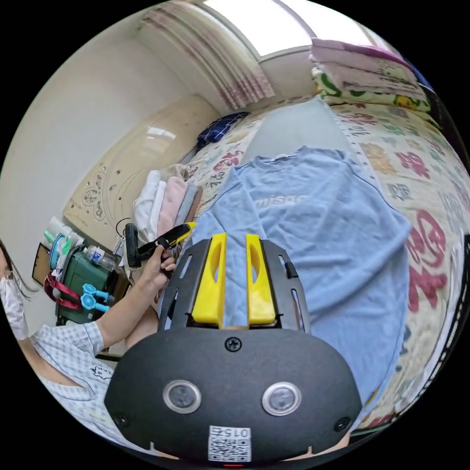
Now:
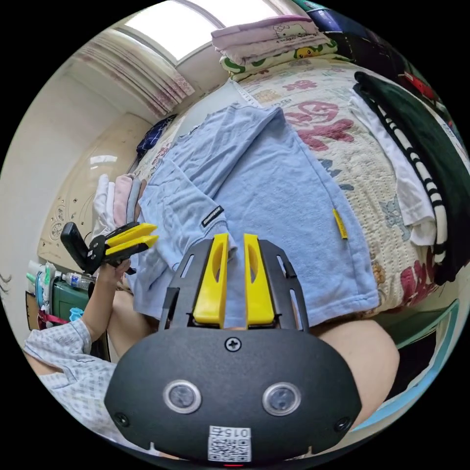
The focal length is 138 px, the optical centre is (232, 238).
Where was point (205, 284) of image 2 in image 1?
moved
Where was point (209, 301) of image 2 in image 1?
moved
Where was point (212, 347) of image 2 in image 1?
on the gripper
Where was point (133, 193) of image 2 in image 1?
[185, 205]
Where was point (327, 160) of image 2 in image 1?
[409, 330]
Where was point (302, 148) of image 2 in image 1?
[404, 305]
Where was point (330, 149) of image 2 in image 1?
[418, 314]
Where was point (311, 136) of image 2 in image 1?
[415, 285]
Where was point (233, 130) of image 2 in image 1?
[352, 220]
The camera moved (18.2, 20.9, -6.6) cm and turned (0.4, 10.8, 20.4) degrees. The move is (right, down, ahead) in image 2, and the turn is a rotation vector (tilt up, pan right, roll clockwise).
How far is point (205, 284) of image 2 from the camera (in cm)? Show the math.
Same point in image 1: it moved, so can't triangulate
Depth by eye ≈ 7.5 cm
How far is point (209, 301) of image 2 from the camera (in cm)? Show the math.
Same point in image 1: it moved, so can't triangulate
Depth by eye ≈ 6.6 cm
